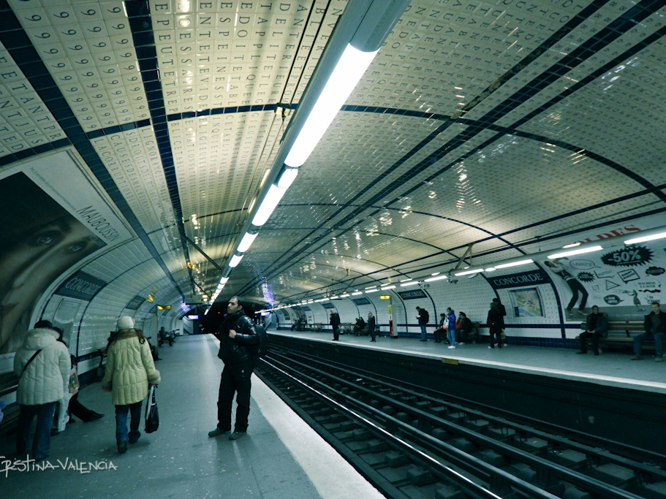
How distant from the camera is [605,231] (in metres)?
8.92

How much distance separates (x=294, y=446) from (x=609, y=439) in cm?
544

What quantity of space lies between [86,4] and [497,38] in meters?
3.44

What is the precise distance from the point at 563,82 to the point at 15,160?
561cm

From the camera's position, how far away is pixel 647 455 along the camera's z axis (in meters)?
5.31

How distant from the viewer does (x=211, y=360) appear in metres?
15.3

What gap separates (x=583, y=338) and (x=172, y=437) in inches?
449

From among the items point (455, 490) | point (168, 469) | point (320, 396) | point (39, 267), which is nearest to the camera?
point (168, 469)

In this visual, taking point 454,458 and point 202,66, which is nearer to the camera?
point 202,66

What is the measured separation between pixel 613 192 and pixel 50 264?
966 cm

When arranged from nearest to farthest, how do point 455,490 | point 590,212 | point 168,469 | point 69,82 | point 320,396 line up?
point 69,82 → point 168,469 → point 455,490 → point 590,212 → point 320,396

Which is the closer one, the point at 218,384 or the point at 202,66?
the point at 202,66

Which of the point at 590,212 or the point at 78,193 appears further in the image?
the point at 590,212

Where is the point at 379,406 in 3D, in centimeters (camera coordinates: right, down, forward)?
(115, 383, 951)

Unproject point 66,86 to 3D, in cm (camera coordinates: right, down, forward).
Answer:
(-207, -127, 314)

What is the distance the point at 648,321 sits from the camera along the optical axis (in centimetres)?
971

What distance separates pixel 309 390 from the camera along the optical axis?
10934 mm

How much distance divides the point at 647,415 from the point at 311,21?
7551mm

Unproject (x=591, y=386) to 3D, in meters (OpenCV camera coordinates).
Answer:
(4.79, 2.53, 7.05)

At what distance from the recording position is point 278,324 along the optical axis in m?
57.5

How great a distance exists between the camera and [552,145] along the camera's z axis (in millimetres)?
5820

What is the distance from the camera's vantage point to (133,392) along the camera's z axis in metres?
4.75

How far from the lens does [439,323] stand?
18865 mm
